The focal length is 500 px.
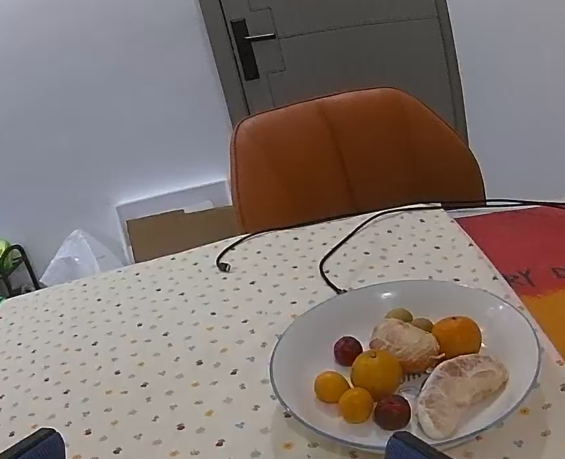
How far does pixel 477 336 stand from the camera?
0.368 metres

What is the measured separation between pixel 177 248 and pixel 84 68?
0.806m

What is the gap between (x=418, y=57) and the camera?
1.786 metres

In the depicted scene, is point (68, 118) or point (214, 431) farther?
point (68, 118)

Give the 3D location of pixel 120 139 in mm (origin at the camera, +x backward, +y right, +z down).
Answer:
(-1853, -615, -365)

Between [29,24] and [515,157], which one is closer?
[515,157]

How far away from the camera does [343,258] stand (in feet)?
2.008

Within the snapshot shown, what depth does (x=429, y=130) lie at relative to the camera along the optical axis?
89.5 cm

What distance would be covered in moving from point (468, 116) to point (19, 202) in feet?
6.064

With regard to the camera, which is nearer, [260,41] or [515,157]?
[515,157]

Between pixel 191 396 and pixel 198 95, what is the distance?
1562 millimetres

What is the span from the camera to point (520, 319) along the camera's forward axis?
365mm

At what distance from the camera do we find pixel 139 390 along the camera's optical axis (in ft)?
1.434

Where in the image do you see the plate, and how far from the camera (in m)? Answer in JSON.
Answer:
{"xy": [510, 313], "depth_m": 0.377}

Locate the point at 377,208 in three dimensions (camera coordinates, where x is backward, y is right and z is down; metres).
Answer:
(-0.907, 0.174, -0.041)

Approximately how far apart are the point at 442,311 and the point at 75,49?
176.5cm

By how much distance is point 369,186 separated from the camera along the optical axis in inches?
35.71

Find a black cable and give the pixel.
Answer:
(324, 263)

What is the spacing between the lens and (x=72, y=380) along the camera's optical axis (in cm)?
47.2
